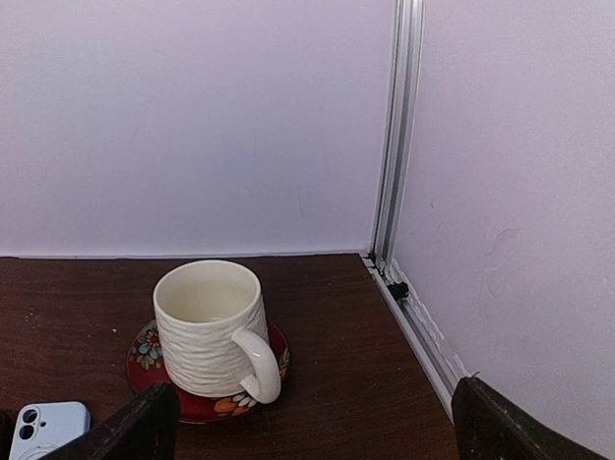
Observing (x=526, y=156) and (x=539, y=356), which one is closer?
(x=539, y=356)

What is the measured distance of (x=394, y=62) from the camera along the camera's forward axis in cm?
44.2

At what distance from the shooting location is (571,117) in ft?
0.625

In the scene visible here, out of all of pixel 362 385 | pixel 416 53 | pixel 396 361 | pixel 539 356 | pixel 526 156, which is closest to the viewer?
pixel 539 356

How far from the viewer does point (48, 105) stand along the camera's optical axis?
37.7cm

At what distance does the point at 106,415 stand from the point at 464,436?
0.286 meters

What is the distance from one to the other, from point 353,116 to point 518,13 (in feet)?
0.921

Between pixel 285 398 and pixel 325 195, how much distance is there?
31.7 cm

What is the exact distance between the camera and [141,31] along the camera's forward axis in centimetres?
36.9

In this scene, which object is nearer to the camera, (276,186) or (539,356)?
(539,356)

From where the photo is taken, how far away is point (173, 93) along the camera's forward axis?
0.413m

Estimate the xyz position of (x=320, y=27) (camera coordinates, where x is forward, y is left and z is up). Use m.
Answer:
(0.410, -0.017, 0.285)

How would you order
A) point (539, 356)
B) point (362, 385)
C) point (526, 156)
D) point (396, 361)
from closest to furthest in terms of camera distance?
1. point (539, 356)
2. point (526, 156)
3. point (362, 385)
4. point (396, 361)

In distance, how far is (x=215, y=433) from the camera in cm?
23.2

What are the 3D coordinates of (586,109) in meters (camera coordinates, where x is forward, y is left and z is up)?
(0.174, -0.205, 0.088)

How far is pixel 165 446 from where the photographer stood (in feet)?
0.269

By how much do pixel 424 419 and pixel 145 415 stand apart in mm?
259

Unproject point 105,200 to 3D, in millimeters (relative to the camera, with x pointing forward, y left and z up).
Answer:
(450, 311, 45)

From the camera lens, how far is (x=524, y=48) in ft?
0.742

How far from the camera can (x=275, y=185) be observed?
0.490 m

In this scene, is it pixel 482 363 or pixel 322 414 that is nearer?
pixel 322 414

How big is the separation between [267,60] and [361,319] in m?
0.361

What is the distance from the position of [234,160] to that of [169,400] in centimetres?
41.0
